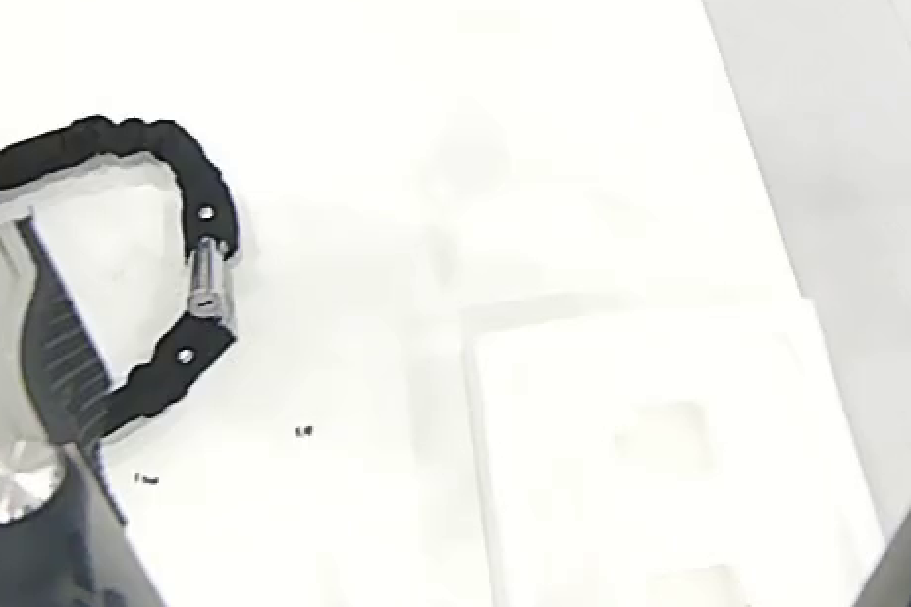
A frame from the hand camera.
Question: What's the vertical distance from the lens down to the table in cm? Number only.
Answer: 52.2

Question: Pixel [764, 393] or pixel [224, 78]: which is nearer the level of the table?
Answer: pixel [224, 78]

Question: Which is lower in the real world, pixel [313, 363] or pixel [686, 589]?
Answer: pixel [313, 363]

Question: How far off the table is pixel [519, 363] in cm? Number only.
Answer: 4.0

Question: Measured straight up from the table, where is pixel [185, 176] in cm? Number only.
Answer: 1.9

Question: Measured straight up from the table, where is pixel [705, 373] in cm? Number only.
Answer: 3.5

